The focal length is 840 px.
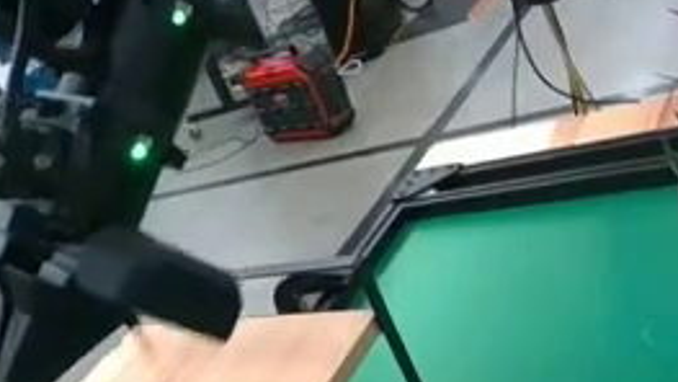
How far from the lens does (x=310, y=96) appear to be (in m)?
3.975

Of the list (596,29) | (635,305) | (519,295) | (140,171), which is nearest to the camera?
(140,171)

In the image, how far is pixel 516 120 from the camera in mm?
3280

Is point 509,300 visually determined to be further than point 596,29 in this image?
No

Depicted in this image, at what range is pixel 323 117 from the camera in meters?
3.967

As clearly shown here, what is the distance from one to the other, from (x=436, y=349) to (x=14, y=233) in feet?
1.336

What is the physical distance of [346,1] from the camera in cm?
476.3

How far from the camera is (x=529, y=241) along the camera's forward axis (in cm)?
76.6

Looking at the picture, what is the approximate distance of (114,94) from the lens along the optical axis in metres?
0.346

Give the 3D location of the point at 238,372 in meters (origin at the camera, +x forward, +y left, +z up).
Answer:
(0.455, 0.056, -0.101)

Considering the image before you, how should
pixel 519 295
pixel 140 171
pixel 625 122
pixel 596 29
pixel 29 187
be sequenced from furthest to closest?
pixel 596 29, pixel 625 122, pixel 519 295, pixel 140 171, pixel 29 187

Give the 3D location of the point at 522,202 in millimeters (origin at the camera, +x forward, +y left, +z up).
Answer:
(833, -167, -14)

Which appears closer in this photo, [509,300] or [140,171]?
[140,171]

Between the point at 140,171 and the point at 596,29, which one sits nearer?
the point at 140,171

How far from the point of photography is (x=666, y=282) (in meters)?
0.639

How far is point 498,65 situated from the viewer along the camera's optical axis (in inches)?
151.78

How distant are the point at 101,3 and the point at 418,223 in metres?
0.564

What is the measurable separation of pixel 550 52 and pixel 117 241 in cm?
117.4

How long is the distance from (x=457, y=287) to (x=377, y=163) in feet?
8.923

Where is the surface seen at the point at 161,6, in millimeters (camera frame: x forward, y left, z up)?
(355, 76, 77)

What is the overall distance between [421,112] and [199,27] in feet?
11.335

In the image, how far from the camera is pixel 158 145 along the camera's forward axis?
36.1 centimetres

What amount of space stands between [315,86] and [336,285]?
10.543 feet
